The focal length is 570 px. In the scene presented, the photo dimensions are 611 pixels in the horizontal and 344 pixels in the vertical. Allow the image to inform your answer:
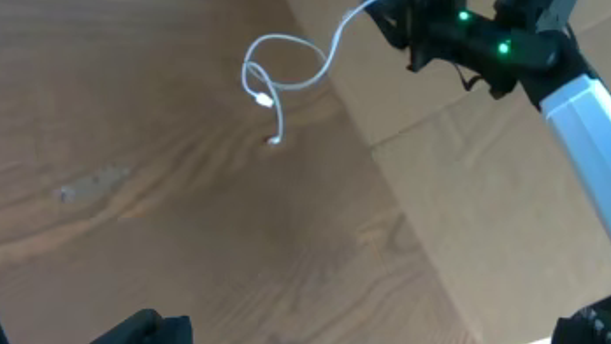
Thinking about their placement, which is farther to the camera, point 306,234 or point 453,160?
point 453,160

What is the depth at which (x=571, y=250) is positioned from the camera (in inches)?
33.06

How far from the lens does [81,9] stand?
0.632 meters

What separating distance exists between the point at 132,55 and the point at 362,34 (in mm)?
397

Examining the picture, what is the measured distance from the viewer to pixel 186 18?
756 mm

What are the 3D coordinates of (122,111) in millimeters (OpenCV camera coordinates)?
(-188, -64, 617)

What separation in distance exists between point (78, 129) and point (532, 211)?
643 millimetres

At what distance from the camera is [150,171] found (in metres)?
0.613

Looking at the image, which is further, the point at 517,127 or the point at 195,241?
the point at 517,127

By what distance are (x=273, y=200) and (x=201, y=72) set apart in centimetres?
18.5

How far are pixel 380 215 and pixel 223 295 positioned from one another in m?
0.364

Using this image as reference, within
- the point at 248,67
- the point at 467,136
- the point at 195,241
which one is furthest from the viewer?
the point at 467,136

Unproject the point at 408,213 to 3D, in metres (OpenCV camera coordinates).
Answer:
(0.178, 0.071, 0.973)

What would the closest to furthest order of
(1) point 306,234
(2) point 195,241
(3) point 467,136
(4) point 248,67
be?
(2) point 195,241
(1) point 306,234
(4) point 248,67
(3) point 467,136

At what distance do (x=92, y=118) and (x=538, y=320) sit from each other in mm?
728

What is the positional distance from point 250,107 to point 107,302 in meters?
0.340

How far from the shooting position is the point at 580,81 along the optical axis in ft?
1.508

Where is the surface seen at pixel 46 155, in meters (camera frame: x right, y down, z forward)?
(-0.227, -0.016, 0.534)

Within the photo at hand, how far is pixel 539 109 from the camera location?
19.03 inches

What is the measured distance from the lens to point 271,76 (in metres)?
0.845

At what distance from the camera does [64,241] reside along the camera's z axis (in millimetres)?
515

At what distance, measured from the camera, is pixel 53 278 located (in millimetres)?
497

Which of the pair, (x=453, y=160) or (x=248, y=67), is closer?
(x=248, y=67)
